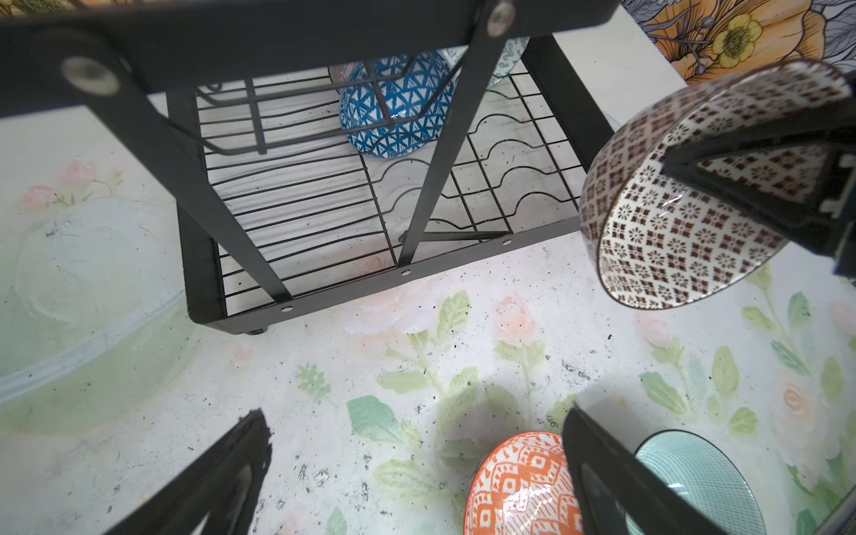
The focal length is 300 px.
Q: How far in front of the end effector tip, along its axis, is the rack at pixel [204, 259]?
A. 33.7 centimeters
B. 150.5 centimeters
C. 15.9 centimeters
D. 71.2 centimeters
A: C
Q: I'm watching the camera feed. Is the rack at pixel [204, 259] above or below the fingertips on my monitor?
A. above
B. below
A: A
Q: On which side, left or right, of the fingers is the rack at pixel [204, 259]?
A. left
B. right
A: A
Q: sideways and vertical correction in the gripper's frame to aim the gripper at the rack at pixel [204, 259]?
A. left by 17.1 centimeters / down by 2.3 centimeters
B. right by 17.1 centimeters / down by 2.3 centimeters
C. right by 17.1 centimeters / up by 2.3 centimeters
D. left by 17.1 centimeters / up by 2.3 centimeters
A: A
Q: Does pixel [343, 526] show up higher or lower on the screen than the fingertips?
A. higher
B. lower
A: B
